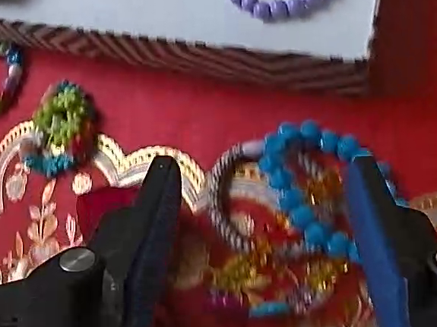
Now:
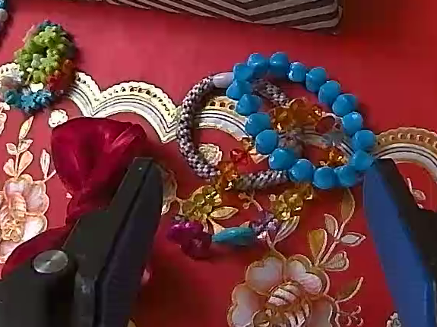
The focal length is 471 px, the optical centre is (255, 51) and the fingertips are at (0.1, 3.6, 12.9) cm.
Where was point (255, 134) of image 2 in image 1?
[289, 209]
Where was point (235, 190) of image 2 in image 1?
[269, 261]
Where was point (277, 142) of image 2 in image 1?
[311, 216]
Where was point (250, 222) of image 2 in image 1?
[286, 295]
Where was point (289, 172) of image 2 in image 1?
[324, 246]
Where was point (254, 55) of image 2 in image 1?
[284, 125]
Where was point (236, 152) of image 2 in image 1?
[270, 226]
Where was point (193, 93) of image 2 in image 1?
[222, 162]
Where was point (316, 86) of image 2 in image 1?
[348, 156]
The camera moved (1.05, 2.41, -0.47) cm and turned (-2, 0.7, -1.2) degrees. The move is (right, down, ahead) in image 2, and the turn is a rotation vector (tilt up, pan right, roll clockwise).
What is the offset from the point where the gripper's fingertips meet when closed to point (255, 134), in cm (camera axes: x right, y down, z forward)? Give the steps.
Same point in image 1: (289, 209)
Lens distortion: too large to triangulate
Depth by eye ≈ 18.9 cm
Right of the camera = (x - centre x) * depth / focal length = (255 - 255) * 18.9 / 471 = 0.0 cm
Down from the camera = (y - centre y) * depth / focal length = (134 - 51) * 18.9 / 471 = 3.3 cm
From the fingertips = (right, down, depth) - fingertips = (0.0, 3.3, 18.9) - (0.1, 3.6, 12.9) = (-0.1, -0.3, 6.0) cm
Is that point where the fingertips would close? no
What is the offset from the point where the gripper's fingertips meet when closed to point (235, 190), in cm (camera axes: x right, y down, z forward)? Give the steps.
Same point in image 1: (269, 261)
Lens distortion: too large to triangulate
Depth by eye ≈ 19.6 cm
Right of the camera ≈ -0.9 cm
Down from the camera ≈ 6.0 cm
From the fingertips = (right, down, depth) - fingertips = (-0.9, 6.0, 19.6) - (0.1, 3.6, 12.9) = (-1.0, 2.4, 6.7) cm
Is that point where the fingertips would close? no
